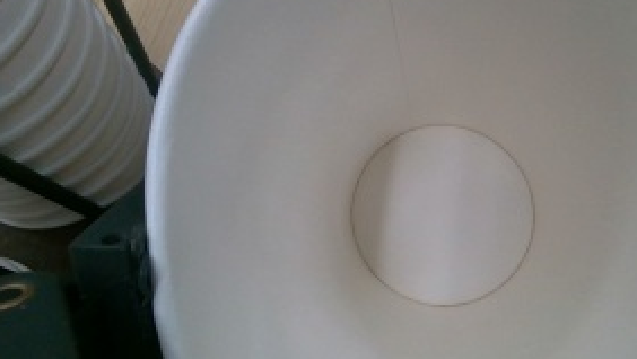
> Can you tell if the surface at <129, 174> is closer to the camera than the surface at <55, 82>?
Nope.
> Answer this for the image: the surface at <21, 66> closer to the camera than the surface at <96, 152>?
Yep.
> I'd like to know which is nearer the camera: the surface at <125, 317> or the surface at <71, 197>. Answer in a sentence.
Comparing how far the surface at <125, 317> and the surface at <71, 197> are from the camera, the nearer is the surface at <125, 317>.
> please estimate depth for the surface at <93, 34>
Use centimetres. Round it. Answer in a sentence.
The distance from the camera to the surface at <93, 34> is 18 centimetres.
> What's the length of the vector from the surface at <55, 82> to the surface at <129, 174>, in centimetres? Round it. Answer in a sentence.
The surface at <55, 82> and the surface at <129, 174> sit about 6 centimetres from each other.
